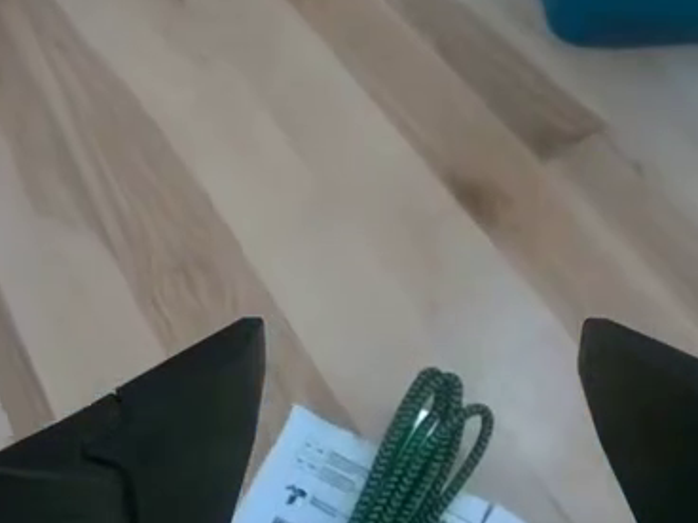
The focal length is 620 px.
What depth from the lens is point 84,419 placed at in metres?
0.069

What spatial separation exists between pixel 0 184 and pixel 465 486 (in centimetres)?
22.9

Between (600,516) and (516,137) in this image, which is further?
(516,137)

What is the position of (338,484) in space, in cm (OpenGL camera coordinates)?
(-0.3, -7.1, -19.9)

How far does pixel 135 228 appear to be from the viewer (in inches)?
10.24

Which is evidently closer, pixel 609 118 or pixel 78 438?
pixel 78 438

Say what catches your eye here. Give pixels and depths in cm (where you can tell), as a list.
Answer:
- coiled green cord (412, 457)
- white printed card (329, 512): 19.5 cm

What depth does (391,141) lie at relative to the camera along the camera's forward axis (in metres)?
0.276

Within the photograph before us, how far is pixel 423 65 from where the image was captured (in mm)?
295

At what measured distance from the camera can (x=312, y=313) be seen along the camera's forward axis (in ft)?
0.794

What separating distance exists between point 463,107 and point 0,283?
0.212 m

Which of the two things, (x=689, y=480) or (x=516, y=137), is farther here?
(x=516, y=137)

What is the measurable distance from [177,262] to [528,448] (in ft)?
0.501

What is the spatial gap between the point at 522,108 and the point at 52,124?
0.218m

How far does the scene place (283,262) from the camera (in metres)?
0.252

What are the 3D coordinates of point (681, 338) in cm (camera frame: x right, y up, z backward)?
(12.8, -3.0, -23.4)

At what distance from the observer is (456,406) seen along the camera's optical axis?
7.72 inches

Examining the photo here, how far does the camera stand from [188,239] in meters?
0.257
